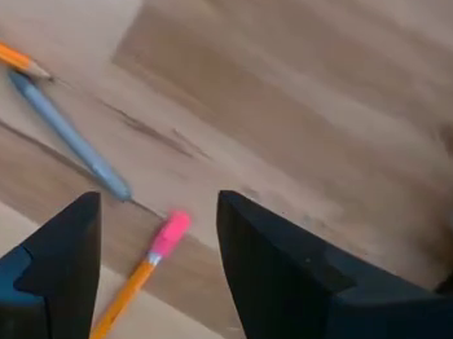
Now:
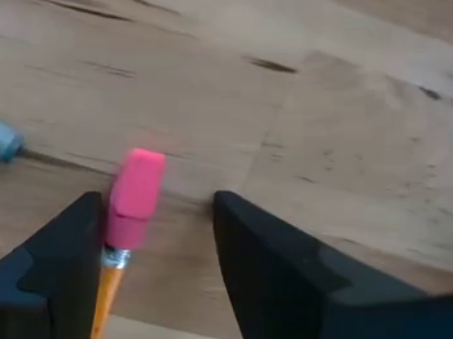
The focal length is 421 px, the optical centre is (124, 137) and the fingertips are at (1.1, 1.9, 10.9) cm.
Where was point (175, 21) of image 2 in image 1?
[210, 161]
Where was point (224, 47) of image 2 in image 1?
[230, 178]
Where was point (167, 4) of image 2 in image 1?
[207, 153]
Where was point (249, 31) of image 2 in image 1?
[242, 174]
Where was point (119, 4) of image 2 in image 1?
[189, 149]
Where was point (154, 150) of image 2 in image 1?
[186, 213]
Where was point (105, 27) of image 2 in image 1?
[180, 157]
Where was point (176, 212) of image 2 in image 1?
[191, 245]
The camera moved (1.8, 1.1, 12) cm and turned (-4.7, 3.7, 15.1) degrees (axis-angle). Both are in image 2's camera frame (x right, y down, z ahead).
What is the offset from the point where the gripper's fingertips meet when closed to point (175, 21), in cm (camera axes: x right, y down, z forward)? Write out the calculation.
In image 1: (210, 161)
Lens distortion: small
Corrected for the turn = (210, 161) rotated by (4.7, -3.7, -15.1) degrees = (181, 107)
Parallax in y = 107 − 21 = 86 px
Pixels from centre = 107 − 137 = -30 px
Depth = (focal length × move down − pixels from centre × move ahead) / parallax = (421 × 1.1 − (-30) × 12) / 86 = (463.1 − (-360)) / 86 = 823.1 / 86 = 9.6 cm
Right of the camera = (x − centre x) × depth / focal length = (175 − 124) × 9.6 / 421 = 1.2 cm
Down from the camera = (y − centre y) × depth / focal length = (21 − 137) × 9.6 / 421 = -2.6 cm
From the fingertips = (right, down, depth) − fingertips = (1.2, -2.6, 9.6) − (1.1, 1.9, 10.9) = (0.1, -4.5, -1.3) cm
Between the fingers? no
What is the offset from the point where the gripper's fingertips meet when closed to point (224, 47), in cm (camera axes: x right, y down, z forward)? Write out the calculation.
In image 1: (230, 178)
Lens distortion: small
Corrected for the turn = (230, 178) rotated by (4.7, -3.7, -15.1) degrees = (204, 118)
Parallax in y = 118 − 47 = 71 px
Pixels from centre = 118 − 137 = -19 px
Depth = (focal length × move down − pixels from centre × move ahead) / parallax = (421 × 1.1 − (-19) × 12) / 71 = (463.1 − (-228)) / 71 = 691.1 / 71 = 9.7 cm
Right of the camera = (x − centre x) × depth / focal length = (224 − 124) × 9.7 / 421 = 2.3 cm
Down from the camera = (y − centre y) × depth / focal length = (47 − 137) × 9.7 / 421 = -2.1 cm
From the fingertips = (right, down, depth) − fingertips = (2.3, -2.1, 9.7) − (1.1, 1.9, 10.9) = (1.2, -4.0, -1.2) cm
Between the fingers? no
